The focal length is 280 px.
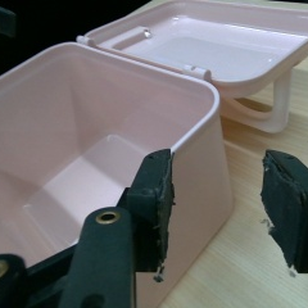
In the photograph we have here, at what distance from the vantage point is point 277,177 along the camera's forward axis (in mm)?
81

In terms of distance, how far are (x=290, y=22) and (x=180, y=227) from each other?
9.14 inches

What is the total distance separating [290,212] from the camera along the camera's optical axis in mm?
74

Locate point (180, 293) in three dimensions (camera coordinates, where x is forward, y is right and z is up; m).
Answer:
(0.219, 0.021, -0.110)

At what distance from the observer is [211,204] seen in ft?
0.683

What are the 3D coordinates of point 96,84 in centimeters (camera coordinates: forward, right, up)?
(30.8, -5.9, 7.5)

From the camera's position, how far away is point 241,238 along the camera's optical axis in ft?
0.756

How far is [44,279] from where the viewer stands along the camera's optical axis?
6.6 centimetres

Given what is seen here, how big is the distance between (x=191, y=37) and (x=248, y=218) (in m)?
0.205

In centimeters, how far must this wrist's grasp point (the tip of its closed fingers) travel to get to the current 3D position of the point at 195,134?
4.6

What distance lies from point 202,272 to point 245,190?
87 millimetres

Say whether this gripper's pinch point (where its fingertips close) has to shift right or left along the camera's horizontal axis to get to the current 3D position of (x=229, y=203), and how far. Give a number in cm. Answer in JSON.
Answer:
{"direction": "right", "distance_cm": 3.9}

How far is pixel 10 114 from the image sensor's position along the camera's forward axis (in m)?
0.296

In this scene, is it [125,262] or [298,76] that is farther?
[298,76]

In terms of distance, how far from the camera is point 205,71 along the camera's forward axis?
18.0 cm

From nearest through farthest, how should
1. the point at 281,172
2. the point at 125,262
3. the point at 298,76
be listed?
the point at 125,262
the point at 281,172
the point at 298,76

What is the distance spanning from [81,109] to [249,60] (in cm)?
19.8

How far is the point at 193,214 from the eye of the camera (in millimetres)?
193

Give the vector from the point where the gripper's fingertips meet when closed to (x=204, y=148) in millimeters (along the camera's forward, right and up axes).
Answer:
(57, 6, 10)

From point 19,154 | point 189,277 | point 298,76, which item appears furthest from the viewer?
point 298,76

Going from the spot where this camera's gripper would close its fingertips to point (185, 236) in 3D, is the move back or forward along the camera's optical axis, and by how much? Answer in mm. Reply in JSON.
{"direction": "forward", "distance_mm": 90}

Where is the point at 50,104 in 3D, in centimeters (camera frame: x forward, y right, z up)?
(31.6, -10.9, 5.3)

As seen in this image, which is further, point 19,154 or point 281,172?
point 19,154

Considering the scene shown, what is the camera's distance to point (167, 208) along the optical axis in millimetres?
83

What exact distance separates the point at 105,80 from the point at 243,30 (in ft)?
0.518

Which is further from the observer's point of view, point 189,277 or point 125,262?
point 189,277

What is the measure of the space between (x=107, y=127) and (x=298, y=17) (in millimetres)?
251
